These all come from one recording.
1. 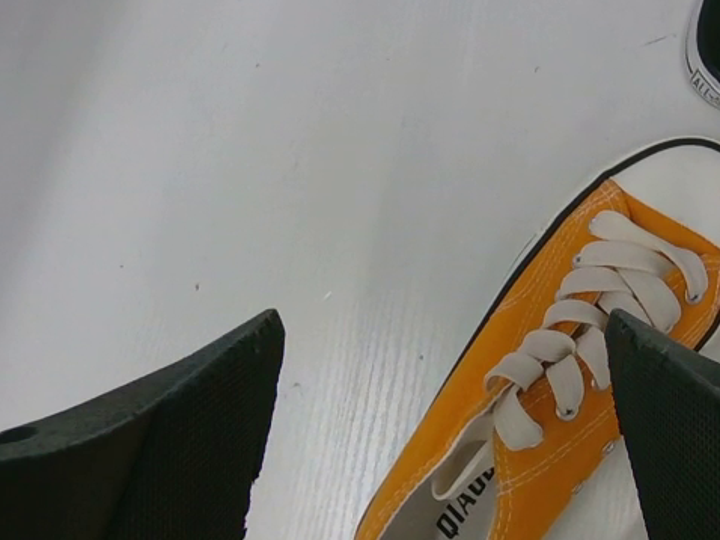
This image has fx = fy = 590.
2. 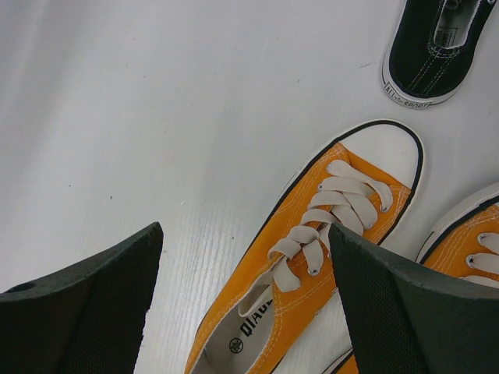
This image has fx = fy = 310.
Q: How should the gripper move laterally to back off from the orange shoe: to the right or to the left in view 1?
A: left
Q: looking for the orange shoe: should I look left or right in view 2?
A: right
